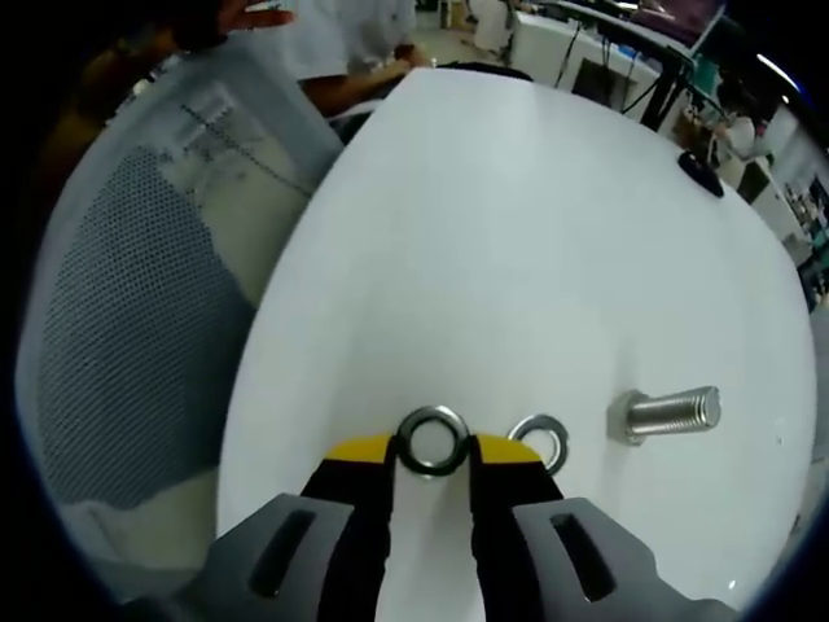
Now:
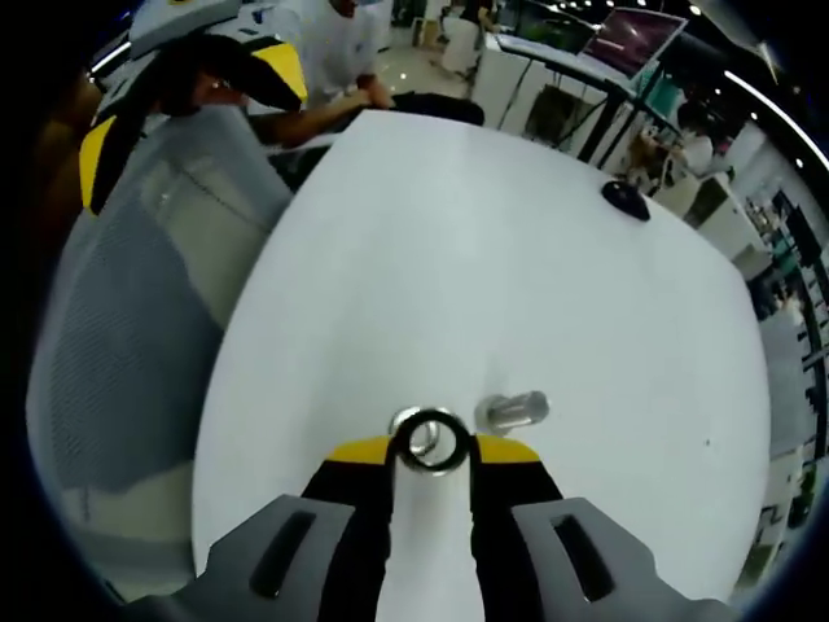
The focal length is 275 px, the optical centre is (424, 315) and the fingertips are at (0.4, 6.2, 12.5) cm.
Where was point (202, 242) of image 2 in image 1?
[235, 212]
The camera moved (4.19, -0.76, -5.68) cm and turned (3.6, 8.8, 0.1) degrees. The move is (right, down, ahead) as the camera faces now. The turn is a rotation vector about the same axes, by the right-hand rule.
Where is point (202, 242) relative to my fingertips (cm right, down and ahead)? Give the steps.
Match in image 1: (235, 212)
Lens distortion: too large to triangulate
Depth ~ 19.7 cm
Right of the camera ~ -21.7 cm
Down from the camera ~ -7.1 cm
Offset = (right, down, depth) - fingertips = (-21.7, -7.1, 19.7) - (0.4, 6.2, 12.5) = (-22.1, -13.3, 7.2) cm
Would the fingertips close on that exact spot? no
